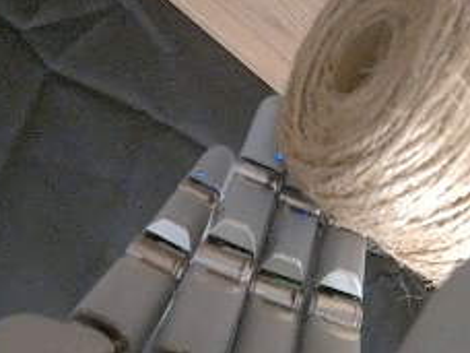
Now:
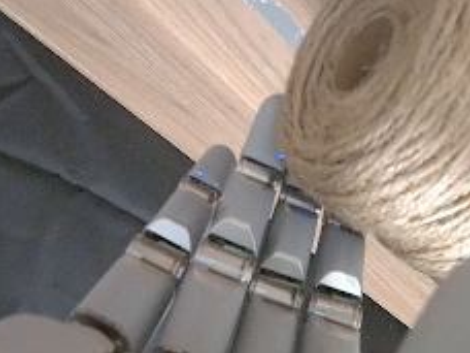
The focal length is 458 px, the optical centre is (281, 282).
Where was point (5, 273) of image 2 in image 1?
[93, 216]
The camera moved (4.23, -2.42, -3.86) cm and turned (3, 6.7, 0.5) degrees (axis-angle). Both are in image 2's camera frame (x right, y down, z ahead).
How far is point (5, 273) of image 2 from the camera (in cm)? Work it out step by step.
In image 1: (93, 216)
Lens distortion: small, but non-square pixels can throw off triangulation
Depth: about 42.5 cm
